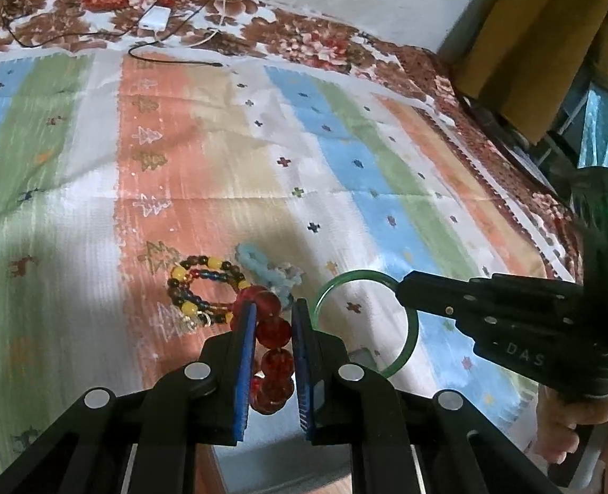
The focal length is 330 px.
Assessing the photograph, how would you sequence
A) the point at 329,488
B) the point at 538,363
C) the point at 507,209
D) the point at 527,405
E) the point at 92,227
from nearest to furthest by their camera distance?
the point at 538,363 → the point at 329,488 → the point at 92,227 → the point at 527,405 → the point at 507,209

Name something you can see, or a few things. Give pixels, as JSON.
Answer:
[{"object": "pale blue chain bracelet", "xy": [267, 268]}, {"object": "multicoloured bead bracelet", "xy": [196, 287]}, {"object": "red bead bracelet", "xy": [273, 360]}]

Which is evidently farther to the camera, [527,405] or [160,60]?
[160,60]

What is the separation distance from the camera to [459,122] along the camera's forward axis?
3.378 ft

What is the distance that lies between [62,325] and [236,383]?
0.23 metres

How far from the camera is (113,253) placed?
0.28 m

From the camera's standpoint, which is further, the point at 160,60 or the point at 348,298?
the point at 160,60

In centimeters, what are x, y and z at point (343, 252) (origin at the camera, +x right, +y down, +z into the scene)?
(5.0, 0.6, 40.5)

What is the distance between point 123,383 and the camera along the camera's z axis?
0.21 m

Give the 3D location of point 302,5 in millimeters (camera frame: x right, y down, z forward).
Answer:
(15, -802, 867)

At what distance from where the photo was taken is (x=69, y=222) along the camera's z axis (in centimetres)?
26.6

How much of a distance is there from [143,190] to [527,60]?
1.35 m

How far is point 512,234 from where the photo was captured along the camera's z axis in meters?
0.69

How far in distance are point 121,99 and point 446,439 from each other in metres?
0.54

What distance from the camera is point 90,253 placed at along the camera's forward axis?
0.26 metres

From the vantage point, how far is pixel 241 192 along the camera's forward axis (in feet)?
1.30

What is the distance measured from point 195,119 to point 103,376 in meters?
0.39

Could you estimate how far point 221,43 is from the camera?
0.65 meters
